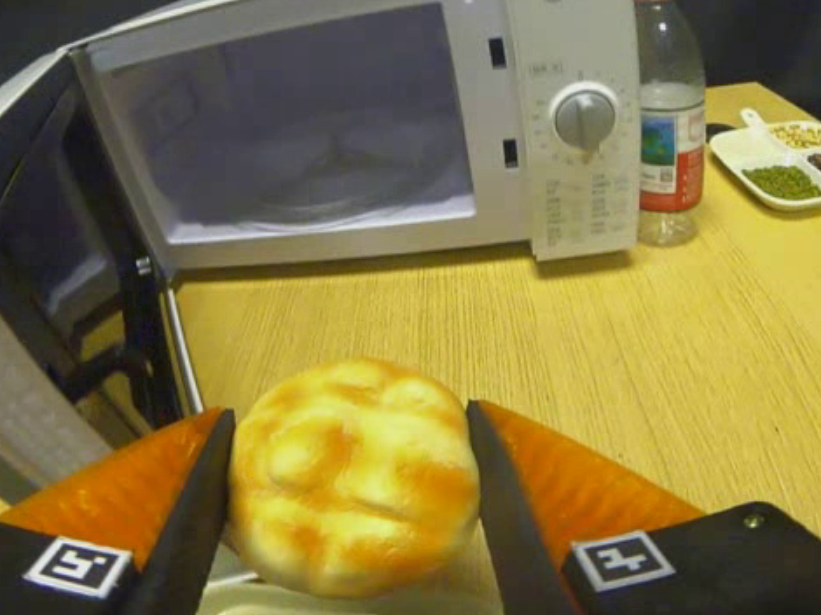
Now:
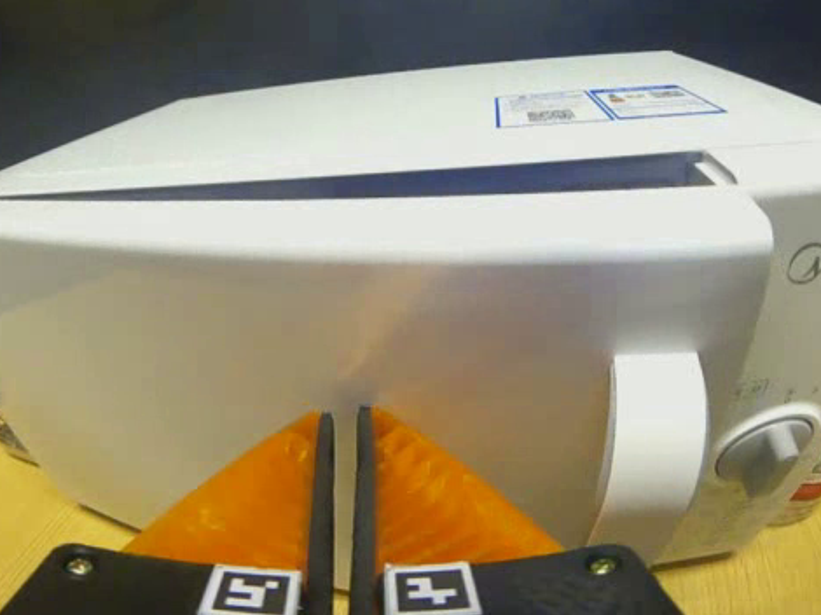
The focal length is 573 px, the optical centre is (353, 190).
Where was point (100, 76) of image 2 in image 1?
out of view
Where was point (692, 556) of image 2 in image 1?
[588, 231]
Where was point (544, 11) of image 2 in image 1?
out of view
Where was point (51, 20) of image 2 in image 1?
out of view
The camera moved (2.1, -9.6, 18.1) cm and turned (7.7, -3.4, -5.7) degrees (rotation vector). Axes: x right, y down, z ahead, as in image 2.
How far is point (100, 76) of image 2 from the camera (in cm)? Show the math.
Same point in image 1: out of view, so can't triangulate
Depth ≈ 60.2 cm
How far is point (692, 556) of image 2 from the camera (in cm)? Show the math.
Same point in image 1: (588, 231)
Lens distortion: too large to triangulate
Depth ≈ 17.6 cm
